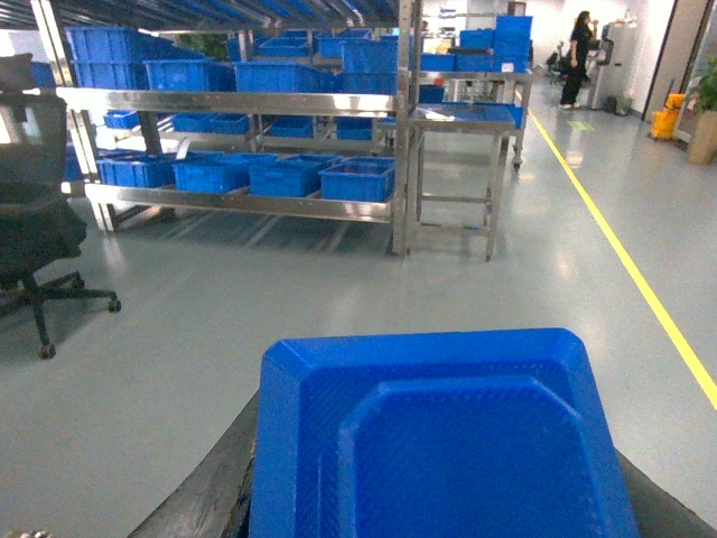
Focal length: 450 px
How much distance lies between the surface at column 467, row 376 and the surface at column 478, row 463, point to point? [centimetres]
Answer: They're about 1.2cm apart.
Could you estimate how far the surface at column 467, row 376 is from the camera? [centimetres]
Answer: It's about 6.5cm away.
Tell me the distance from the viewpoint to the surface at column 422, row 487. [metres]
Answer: About 0.061m from the camera.
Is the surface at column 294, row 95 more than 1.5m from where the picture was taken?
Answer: Yes.
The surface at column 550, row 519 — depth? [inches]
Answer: Approximately 2.4in.
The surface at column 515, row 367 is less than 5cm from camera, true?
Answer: No.
